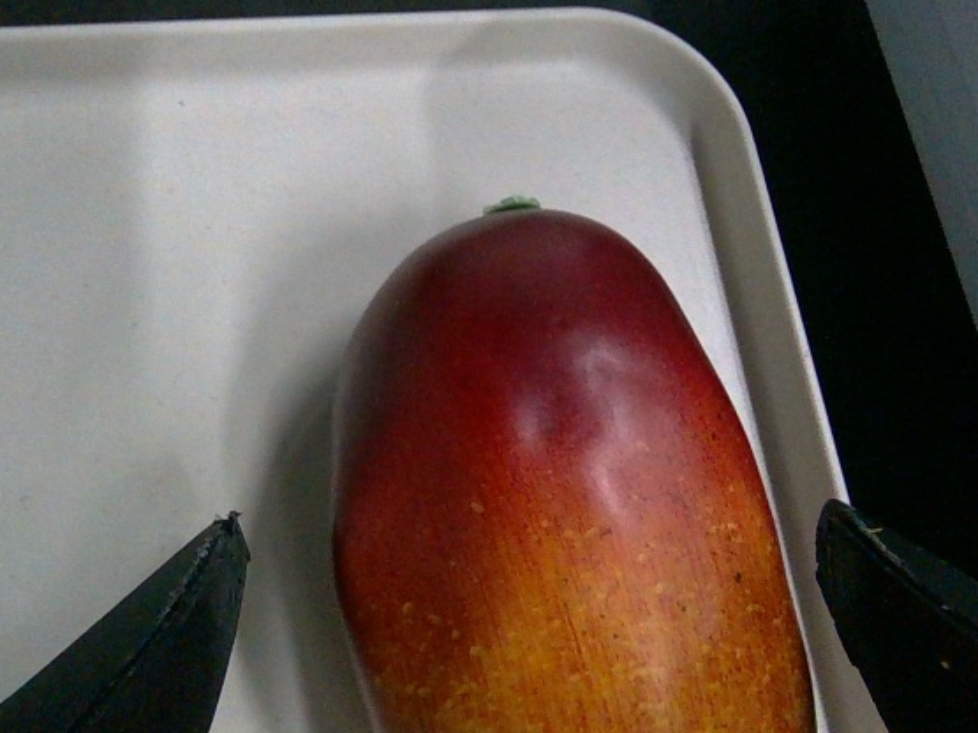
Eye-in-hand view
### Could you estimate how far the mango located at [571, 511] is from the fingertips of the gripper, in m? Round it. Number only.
0.03

